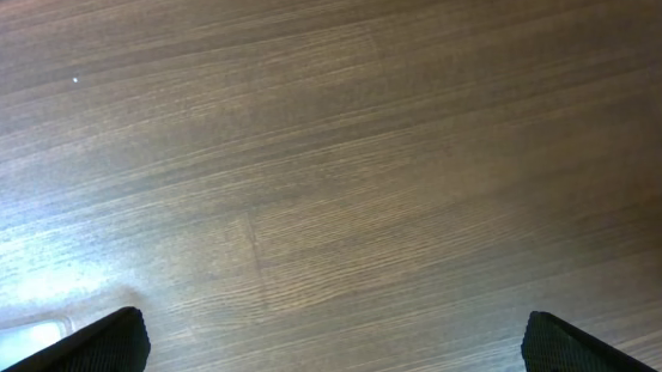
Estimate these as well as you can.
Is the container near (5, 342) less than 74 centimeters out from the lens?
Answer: yes
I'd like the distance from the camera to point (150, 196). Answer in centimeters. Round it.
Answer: 38 centimeters
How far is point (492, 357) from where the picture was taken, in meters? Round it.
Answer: 0.36 meters
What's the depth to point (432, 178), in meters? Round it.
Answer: 0.38 meters
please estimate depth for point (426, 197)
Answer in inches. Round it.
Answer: 15 inches
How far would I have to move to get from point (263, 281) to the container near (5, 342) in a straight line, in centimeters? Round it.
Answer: 25 centimeters
